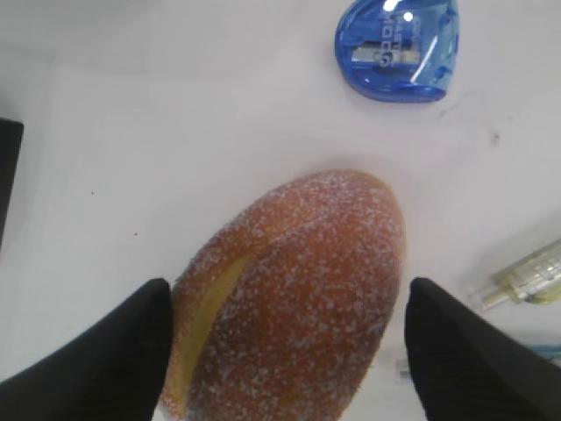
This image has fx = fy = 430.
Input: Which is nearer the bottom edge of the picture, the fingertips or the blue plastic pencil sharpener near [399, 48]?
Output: The fingertips are nearer the bottom of the picture than the blue plastic pencil sharpener near [399, 48].
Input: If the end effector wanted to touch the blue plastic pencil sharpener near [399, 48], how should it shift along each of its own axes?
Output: It's 3.4 cm to the right, 6.7 cm up and 4.3 cm forward.
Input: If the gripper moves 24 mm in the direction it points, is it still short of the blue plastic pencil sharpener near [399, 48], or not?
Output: yes
